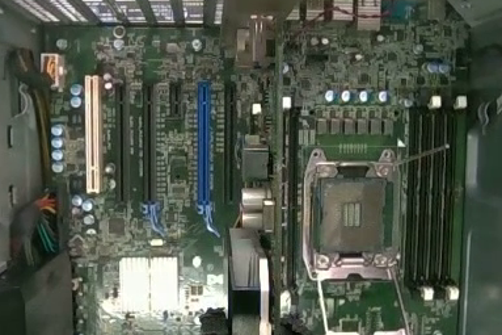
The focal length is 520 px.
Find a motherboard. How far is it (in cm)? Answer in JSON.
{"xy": [327, 150], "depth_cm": 39.8}
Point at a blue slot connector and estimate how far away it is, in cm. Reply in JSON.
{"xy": [205, 88], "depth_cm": 39.0}
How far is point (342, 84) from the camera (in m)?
0.395
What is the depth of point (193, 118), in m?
0.391
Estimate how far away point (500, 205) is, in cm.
36.1
